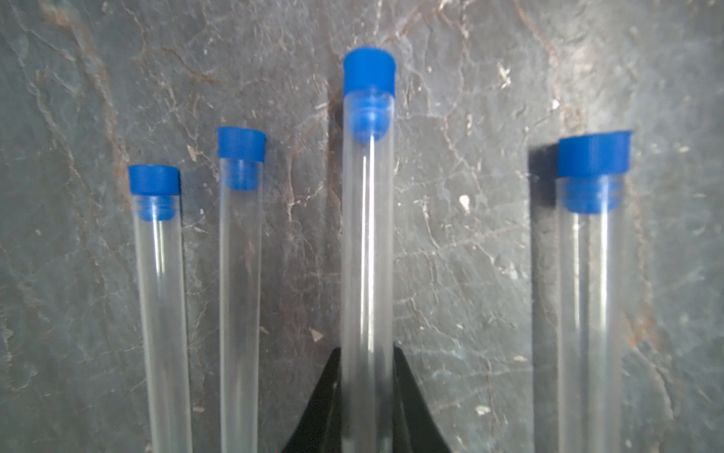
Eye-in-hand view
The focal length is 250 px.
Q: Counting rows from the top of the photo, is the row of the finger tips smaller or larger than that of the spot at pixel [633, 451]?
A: smaller
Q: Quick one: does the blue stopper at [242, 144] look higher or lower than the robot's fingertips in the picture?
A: higher
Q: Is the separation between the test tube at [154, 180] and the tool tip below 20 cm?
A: yes
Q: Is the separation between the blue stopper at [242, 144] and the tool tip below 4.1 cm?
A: no
